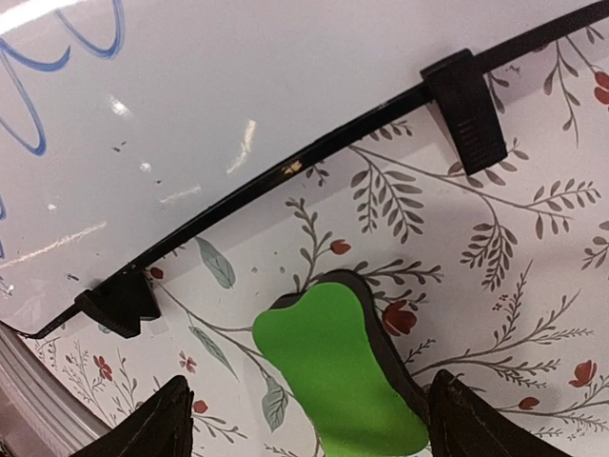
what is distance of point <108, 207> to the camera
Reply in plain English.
Seen from the camera, point <108, 207> lies at a depth of 0.090 metres.
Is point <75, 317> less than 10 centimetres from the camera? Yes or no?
No
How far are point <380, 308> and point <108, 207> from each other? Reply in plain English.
Point <108, 207> lies at a distance from point <380, 308> of about 0.097 metres.
